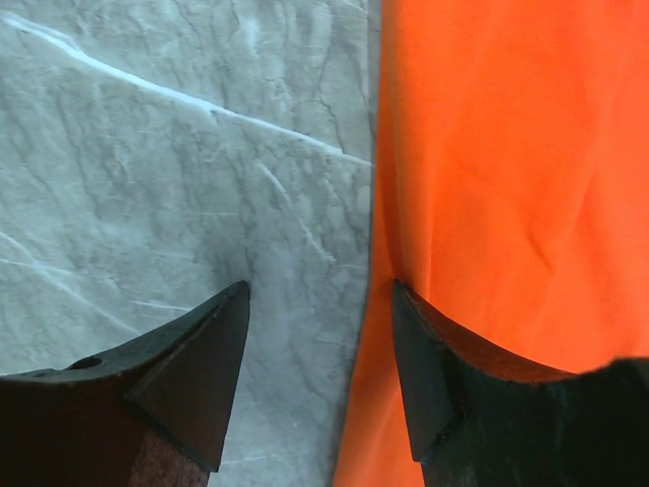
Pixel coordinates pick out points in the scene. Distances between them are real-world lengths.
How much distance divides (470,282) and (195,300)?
0.353ft

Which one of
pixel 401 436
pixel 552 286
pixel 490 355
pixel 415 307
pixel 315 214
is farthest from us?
pixel 401 436

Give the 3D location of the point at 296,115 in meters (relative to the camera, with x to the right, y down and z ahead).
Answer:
(-0.011, -0.040, 0.127)

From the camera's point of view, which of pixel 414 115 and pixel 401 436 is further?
pixel 401 436

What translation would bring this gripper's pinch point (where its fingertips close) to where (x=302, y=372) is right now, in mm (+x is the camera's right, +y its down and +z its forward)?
(-8, 38, 23)

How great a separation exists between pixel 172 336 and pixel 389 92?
3.75 inches

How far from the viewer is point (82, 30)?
110mm

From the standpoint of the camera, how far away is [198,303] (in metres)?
0.152

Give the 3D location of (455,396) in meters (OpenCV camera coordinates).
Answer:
(0.021, 0.027, 0.068)

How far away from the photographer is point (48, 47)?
11.1cm

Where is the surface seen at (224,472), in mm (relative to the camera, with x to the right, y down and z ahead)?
(-53, 113, 194)

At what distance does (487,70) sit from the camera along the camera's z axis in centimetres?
12.6

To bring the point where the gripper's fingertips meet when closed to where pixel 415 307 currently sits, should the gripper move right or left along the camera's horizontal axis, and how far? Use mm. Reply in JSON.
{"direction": "right", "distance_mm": 28}

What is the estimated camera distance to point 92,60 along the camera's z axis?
11.3 cm

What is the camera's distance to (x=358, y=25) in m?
0.118

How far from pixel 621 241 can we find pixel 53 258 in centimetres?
21.4

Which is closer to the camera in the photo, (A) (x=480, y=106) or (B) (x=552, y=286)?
(A) (x=480, y=106)

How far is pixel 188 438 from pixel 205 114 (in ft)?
0.298

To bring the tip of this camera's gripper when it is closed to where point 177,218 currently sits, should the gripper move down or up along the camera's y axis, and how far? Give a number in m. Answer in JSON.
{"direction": "up", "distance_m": 0.026}

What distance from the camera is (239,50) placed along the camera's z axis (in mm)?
117

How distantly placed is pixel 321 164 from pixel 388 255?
0.043 meters

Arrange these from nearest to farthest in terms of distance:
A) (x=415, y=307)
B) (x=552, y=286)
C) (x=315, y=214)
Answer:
(x=415, y=307), (x=315, y=214), (x=552, y=286)

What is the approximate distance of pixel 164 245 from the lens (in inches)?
5.51

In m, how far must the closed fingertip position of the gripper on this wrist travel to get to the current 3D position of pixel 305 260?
0.012

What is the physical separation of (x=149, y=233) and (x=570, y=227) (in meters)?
0.156

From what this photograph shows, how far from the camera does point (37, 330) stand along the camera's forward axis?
0.487ft
